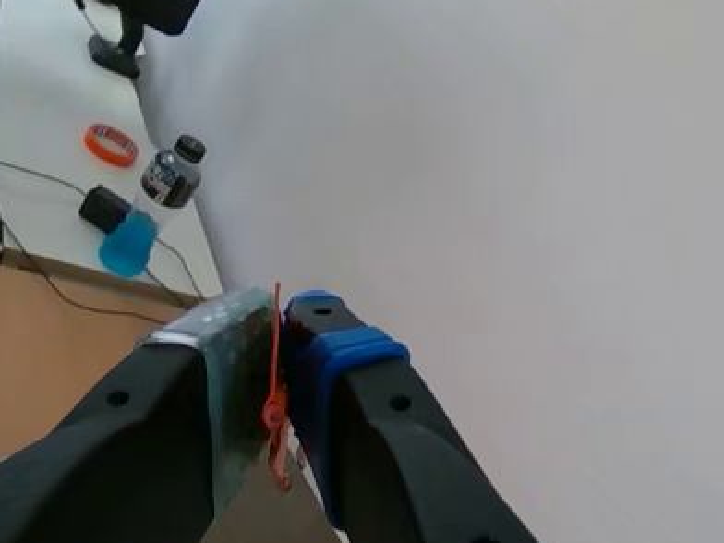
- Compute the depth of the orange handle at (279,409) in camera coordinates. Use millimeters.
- 123 mm.
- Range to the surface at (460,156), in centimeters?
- 85.3 cm.
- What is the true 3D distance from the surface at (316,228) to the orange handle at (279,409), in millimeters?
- 909 mm.
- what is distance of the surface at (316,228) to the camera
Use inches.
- 40.4 in.
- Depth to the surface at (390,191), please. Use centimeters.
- 93.0 cm.
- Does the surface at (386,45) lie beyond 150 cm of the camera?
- No.
